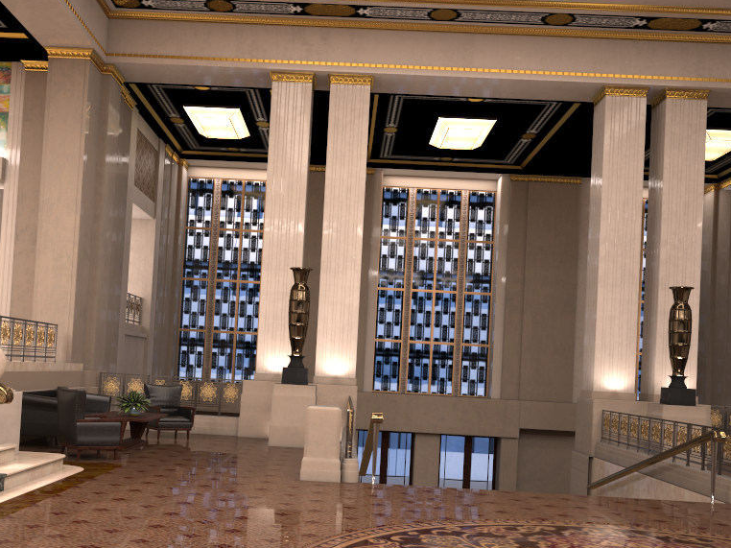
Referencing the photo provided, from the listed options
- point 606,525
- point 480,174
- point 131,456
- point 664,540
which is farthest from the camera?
point 480,174

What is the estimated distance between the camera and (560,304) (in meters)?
21.5

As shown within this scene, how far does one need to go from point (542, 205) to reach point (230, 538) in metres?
17.2

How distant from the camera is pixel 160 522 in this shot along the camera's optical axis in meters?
6.20

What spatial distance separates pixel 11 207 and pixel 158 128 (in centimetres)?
505

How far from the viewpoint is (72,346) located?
45.1ft

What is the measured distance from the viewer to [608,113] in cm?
1509

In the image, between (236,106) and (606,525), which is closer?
(606,525)

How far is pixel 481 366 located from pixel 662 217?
8.01 meters

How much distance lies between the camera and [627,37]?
593 inches

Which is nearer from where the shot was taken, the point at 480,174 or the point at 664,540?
the point at 664,540

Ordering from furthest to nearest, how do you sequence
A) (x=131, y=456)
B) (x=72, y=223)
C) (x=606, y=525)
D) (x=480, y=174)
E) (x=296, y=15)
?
(x=480, y=174)
(x=296, y=15)
(x=72, y=223)
(x=131, y=456)
(x=606, y=525)

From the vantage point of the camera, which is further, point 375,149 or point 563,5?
point 375,149

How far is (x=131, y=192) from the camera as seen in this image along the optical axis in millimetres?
17241

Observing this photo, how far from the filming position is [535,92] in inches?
614

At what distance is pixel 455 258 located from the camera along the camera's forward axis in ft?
72.8

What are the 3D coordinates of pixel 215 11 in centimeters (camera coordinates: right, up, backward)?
(-258, 448, -1473)

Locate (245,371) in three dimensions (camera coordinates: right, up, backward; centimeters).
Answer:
(-313, -254, -2171)

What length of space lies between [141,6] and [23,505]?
1037 centimetres

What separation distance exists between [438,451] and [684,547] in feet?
47.4

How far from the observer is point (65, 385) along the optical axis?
43.5ft

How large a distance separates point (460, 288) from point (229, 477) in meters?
13.8

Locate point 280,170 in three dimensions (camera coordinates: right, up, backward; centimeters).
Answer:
(-148, 179, -1483)
